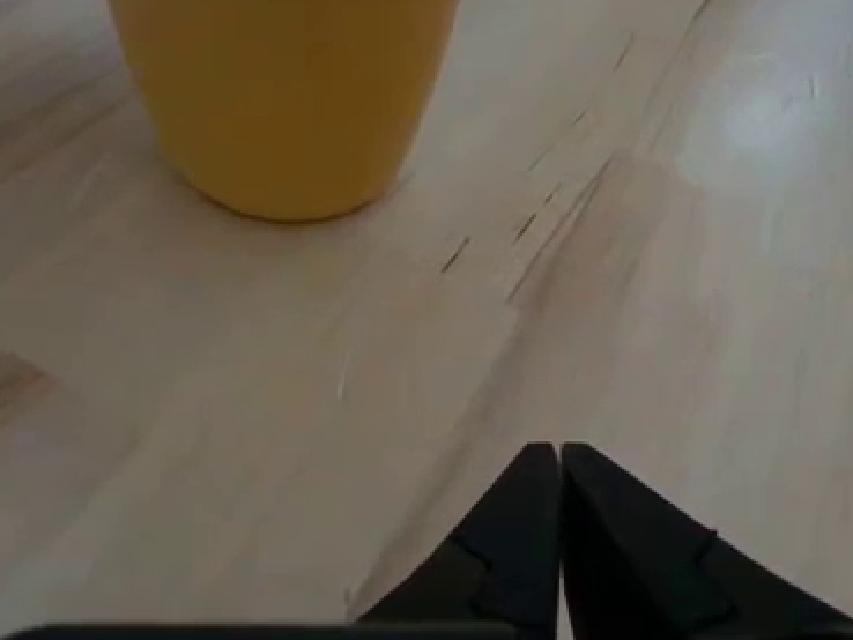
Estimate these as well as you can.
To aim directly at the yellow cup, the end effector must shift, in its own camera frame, up.
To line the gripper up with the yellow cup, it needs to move 0.047 meters to the left.
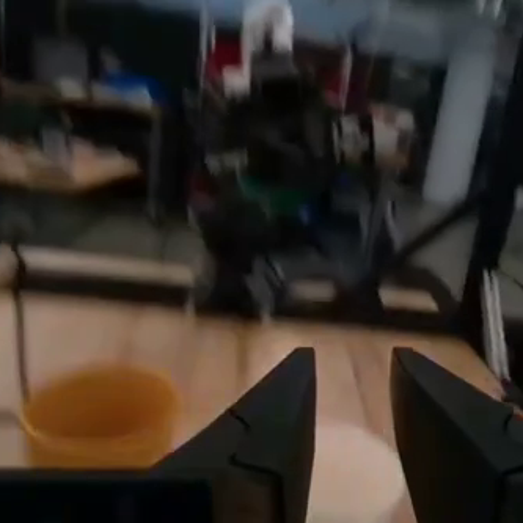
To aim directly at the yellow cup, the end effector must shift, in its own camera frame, down.
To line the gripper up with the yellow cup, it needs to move 0.153 meters to the left.
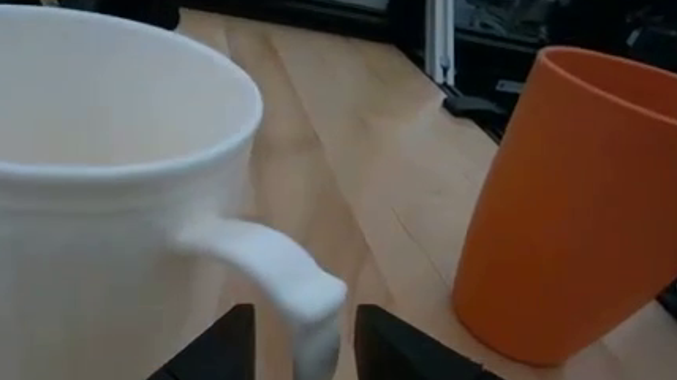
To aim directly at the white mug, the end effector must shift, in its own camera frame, up.
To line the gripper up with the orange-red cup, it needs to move 0.091 meters to the right.
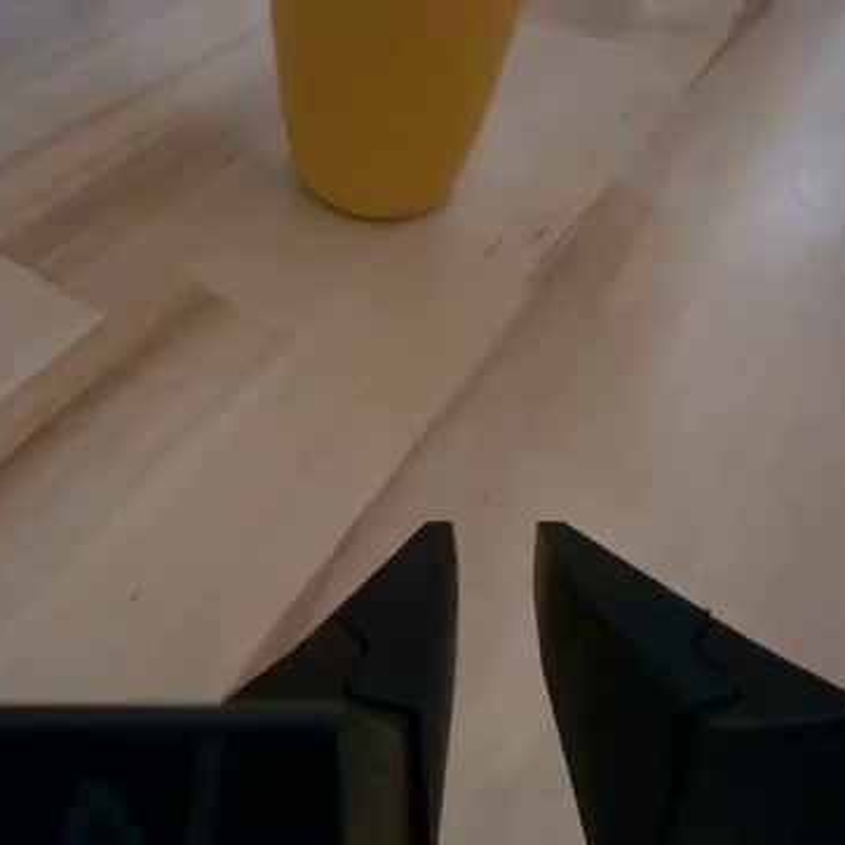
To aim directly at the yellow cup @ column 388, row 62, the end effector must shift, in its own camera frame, up.
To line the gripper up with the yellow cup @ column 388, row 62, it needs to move 0.023 meters to the left.
